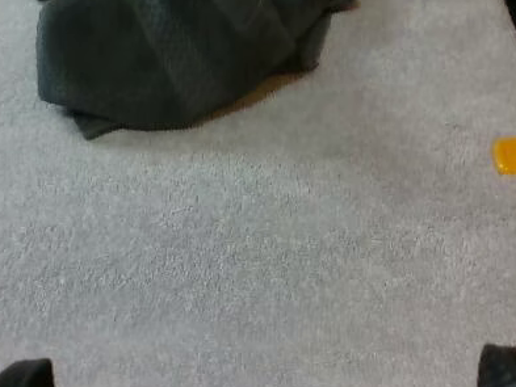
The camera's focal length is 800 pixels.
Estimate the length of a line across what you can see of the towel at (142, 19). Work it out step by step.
True size ≈ 20.7 cm
Opposite edges: (38, 19), (328, 19)
Apparent size = 328 - 38 = 290 px
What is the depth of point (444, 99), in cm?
51.2
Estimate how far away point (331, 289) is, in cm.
41.6
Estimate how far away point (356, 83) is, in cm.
53.4
